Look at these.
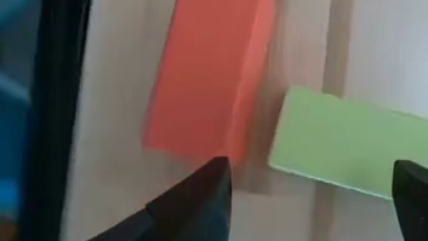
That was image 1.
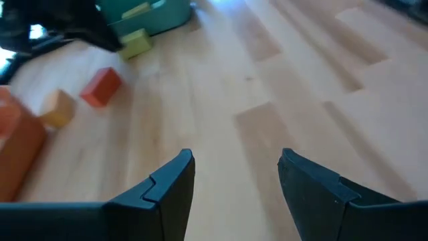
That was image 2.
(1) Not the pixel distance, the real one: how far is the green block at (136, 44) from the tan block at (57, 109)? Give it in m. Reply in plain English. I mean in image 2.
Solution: From the green block at (136, 44) to the tan block at (57, 109) it is 0.172 m.
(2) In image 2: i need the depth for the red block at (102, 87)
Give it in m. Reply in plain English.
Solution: The distance between the camera and the red block at (102, 87) comes out to 0.337 m.
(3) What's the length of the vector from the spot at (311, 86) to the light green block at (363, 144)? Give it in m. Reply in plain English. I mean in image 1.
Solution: Taking depth into account, the spot at (311, 86) and the light green block at (363, 144) are 0.032 m apart.
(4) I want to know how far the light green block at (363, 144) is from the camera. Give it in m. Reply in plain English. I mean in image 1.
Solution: The range from the camera to the light green block at (363, 144) is 0.123 m.
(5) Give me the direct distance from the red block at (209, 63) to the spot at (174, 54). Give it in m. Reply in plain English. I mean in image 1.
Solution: Measured in 3D, the distance from the red block at (209, 63) to the spot at (174, 54) is 0.012 m.
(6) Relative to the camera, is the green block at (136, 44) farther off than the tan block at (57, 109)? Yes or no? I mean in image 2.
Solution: yes
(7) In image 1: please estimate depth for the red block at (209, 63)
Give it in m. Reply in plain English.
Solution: The camera depth at the red block at (209, 63) is 0.125 m.
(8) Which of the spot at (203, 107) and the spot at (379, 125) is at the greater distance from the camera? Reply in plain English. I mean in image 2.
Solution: Comparing the spot at (379, 125) and the spot at (203, 107), the more distant object is the spot at (203, 107).
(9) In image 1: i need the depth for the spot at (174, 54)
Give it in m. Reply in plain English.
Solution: Along the camera's viewing axis, the spot at (174, 54) is 0.127 m out.
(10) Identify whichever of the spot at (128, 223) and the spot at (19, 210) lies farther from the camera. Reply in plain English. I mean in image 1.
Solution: Of the spot at (128, 223) and the spot at (19, 210), the one farther from the camera is the spot at (19, 210).
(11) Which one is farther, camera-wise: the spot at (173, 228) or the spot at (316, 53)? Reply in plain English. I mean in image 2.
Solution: For the spot at (173, 228) versus the spot at (316, 53), the deeper object is the spot at (316, 53).
